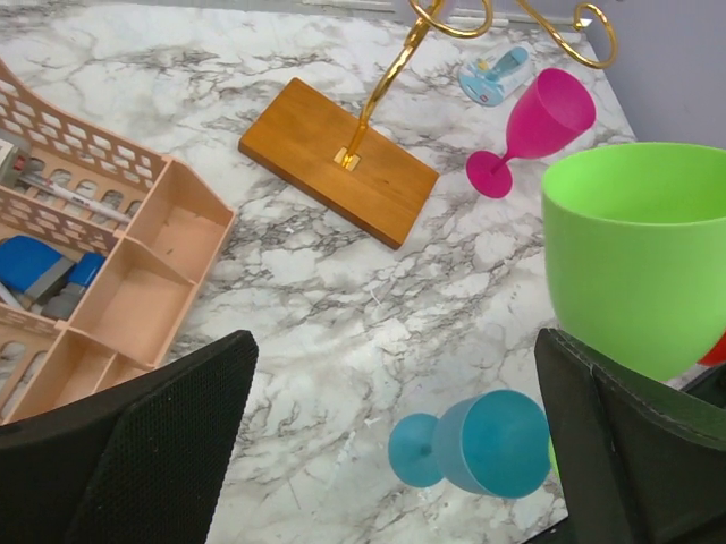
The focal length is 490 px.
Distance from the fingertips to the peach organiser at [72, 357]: 36.2 cm.
